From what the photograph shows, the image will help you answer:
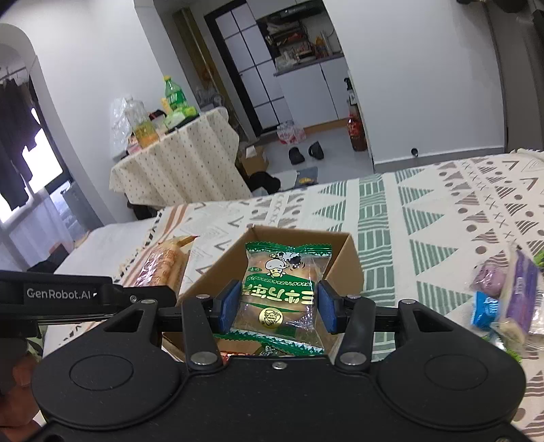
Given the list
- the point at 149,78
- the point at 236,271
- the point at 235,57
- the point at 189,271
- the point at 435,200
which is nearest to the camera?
the point at 236,271

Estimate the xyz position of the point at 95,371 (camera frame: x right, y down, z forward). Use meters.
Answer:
(-0.044, 0.035, 0.041)

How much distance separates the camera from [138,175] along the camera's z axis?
0.852 meters

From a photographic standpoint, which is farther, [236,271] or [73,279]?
[236,271]

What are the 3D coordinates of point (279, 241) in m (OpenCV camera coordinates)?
(0.000, 0.024, 0.347)

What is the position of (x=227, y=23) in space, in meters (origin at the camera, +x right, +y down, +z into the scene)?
(-0.668, -2.552, 2.458)

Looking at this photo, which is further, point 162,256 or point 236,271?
point 236,271

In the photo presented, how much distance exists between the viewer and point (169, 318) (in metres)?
0.084

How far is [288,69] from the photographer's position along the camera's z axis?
2.254m

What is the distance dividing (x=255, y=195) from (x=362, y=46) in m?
1.026

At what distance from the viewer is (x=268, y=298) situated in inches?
5.07

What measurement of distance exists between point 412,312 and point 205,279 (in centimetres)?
26.4

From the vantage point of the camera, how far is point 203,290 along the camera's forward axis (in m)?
0.296

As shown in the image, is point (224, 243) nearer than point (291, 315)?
No

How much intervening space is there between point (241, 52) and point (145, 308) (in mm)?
3444

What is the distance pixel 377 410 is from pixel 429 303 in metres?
0.277

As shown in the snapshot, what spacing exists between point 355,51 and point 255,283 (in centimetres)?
139.7

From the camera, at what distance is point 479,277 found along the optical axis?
237mm

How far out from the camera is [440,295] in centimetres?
25.8

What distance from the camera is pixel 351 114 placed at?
173.1 centimetres

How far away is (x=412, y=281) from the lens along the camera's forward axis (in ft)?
0.966

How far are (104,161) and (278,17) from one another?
7.477 ft

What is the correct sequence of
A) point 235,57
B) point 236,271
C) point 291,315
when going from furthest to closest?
1. point 235,57
2. point 236,271
3. point 291,315
